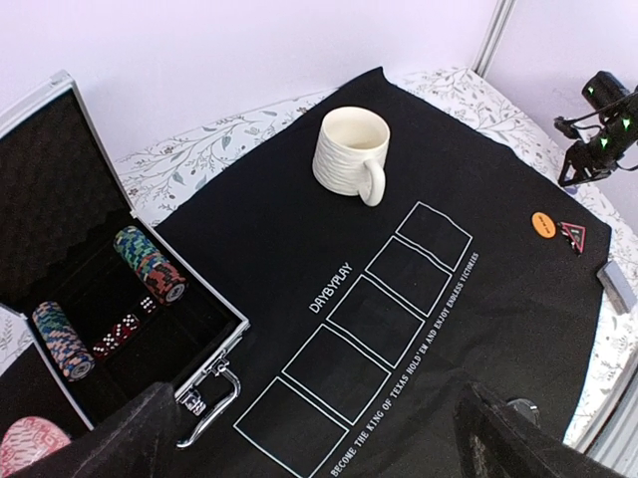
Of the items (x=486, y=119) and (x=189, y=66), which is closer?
(x=189, y=66)

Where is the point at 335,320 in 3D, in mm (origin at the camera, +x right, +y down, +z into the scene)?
(21, 95, 369)

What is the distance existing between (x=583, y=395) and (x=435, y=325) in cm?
25.4

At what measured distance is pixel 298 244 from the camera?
16.45 inches

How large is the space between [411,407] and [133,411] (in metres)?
0.321

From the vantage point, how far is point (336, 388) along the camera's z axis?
32.8 cm

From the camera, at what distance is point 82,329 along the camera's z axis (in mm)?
321

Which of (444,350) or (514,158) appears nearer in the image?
(444,350)

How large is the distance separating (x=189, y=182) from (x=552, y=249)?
0.565m

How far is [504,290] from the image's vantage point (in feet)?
1.330

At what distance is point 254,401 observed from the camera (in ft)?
1.027

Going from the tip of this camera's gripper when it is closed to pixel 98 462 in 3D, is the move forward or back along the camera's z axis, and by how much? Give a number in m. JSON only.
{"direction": "back", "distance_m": 0.043}

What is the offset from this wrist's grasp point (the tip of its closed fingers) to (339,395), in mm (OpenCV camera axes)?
(24, 115, 230)

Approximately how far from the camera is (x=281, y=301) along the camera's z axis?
376 mm

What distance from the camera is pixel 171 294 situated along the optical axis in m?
0.340

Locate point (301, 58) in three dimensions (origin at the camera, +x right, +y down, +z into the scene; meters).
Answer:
(-0.025, -0.297, 0.520)

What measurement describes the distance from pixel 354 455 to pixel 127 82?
0.537 metres

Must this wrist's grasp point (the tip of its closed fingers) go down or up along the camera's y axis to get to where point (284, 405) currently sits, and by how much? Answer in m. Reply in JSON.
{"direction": "down", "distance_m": 0.122}

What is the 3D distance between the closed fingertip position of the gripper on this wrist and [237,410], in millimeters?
260

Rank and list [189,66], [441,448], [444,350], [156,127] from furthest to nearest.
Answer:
1. [156,127]
2. [189,66]
3. [444,350]
4. [441,448]

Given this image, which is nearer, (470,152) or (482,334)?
(482,334)

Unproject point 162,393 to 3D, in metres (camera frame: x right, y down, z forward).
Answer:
(-0.045, 0.047, 0.086)

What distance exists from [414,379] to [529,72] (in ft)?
2.466

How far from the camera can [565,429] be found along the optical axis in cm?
30.1

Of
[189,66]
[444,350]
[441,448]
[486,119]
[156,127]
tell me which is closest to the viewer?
[441,448]

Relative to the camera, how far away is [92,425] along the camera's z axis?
0.818 feet

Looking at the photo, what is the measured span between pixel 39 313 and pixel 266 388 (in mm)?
275
